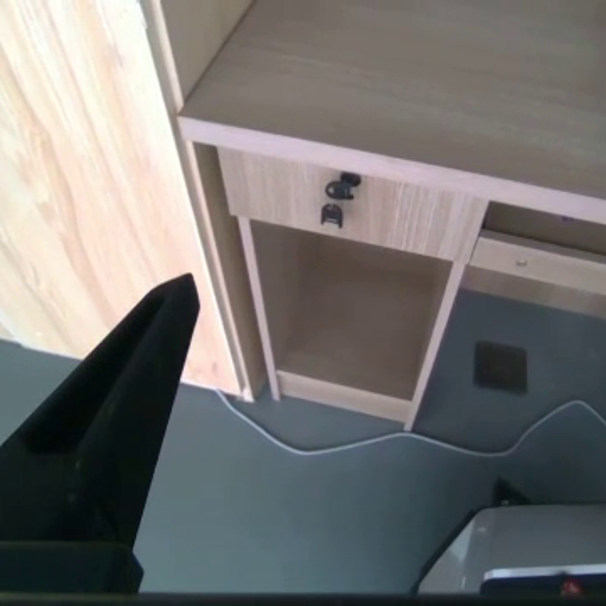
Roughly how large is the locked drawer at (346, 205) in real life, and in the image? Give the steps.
True span ≈ 27.8 cm
Edge pixels: (223, 180), (477, 232)
Span in pixels = √((477 - 223)² + (232 - 180)²) = 259 px
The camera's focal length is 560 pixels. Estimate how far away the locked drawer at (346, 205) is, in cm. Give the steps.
Depth = focal length · true span / span in pixels = 560 · 27.8 / 259 = 60.1 cm
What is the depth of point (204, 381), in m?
1.00
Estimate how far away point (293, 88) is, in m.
0.56
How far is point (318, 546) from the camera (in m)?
0.97
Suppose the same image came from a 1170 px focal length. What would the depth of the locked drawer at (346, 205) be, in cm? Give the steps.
Depth = focal length · true span / span in pixels = 1170 · 27.8 / 259 = 125.6 cm
